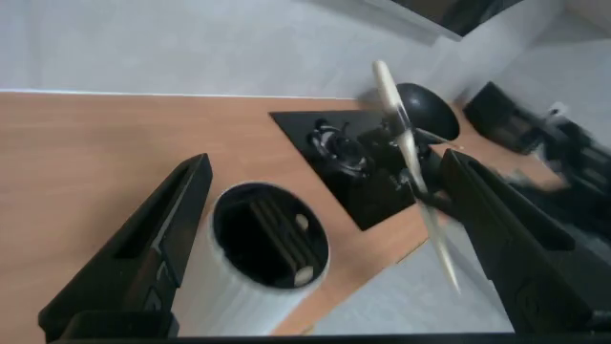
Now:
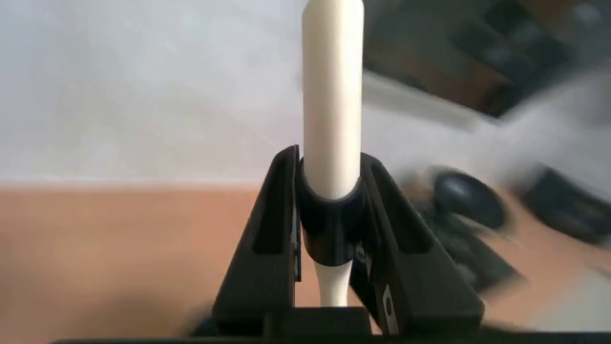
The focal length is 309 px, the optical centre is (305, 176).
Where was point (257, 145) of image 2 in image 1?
[227, 54]
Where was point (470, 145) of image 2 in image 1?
[428, 59]
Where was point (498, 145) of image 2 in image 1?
[453, 60]
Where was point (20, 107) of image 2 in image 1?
out of view
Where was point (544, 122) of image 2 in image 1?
[495, 38]
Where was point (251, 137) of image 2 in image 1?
[221, 44]
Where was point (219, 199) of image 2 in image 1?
[191, 111]
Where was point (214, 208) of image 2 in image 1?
[188, 121]
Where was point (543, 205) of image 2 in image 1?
[483, 118]
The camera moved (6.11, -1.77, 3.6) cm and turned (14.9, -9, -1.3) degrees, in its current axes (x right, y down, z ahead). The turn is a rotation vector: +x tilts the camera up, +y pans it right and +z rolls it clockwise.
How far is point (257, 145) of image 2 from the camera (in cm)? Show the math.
Same point in image 1: (227, 54)
Lens distortion: small
With the camera's turn undone = (227, 54) rotated by (-14.9, 9, 1.3) degrees = (282, 141)
Parallax in x = 282 - 257 = 25 px
Pixels from centre = 282 - 305 = -23 px
Depth = (focal length * move right - pixels from centre * move ahead) / parallax = (309 * 6.11 - (-23) * 3.6) / 25 = (1887.99 - (-82.8)) / 25 = 1970.79 / 25 = 78.8 cm
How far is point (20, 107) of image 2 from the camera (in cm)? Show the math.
Same point in image 1: out of view, so can't triangulate
Estimated depth: about 49.3 cm
